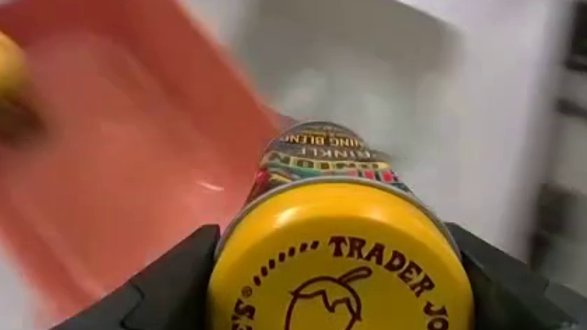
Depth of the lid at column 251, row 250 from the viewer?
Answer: 7.6 centimetres from the camera.
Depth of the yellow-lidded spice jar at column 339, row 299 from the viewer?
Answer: 7.7 centimetres from the camera.
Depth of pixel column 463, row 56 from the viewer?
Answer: 53.9 centimetres from the camera.
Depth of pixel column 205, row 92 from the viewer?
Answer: 35.1 centimetres from the camera.
